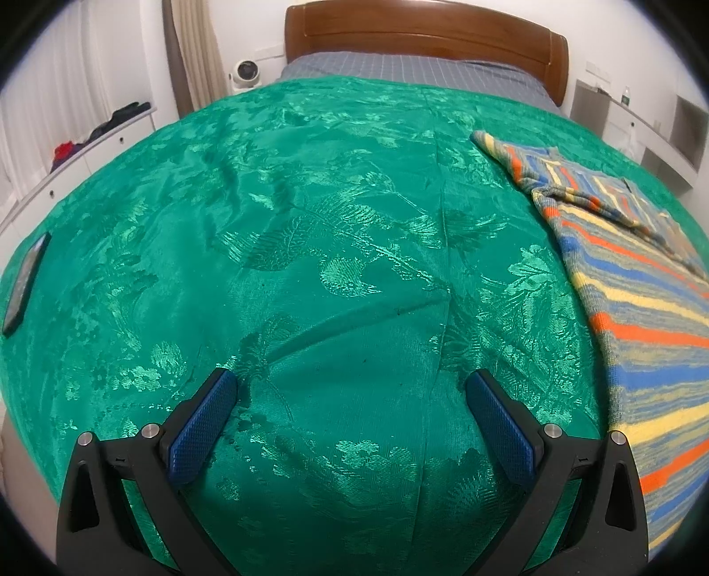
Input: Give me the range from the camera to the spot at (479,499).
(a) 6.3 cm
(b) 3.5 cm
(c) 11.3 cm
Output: (a)
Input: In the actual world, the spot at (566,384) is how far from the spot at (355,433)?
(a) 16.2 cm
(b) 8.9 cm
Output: (b)
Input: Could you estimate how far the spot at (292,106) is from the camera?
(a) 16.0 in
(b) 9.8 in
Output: (a)
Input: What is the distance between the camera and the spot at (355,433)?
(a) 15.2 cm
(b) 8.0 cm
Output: (b)
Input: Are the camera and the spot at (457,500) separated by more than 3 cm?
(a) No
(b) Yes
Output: (b)
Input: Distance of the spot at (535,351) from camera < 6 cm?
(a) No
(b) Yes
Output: (a)
